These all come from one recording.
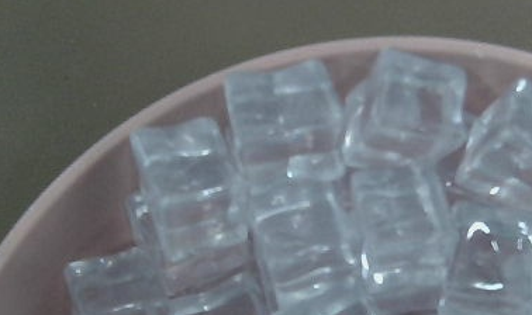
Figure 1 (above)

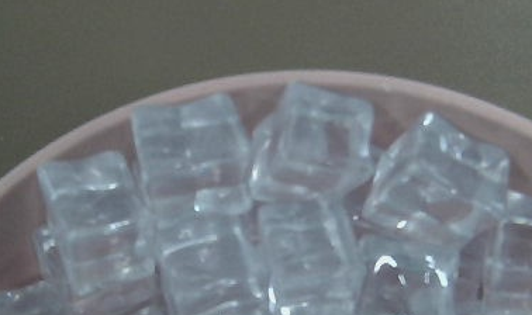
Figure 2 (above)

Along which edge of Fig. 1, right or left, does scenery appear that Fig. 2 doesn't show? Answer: left
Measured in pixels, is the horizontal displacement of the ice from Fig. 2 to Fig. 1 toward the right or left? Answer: right
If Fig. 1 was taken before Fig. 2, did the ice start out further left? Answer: no
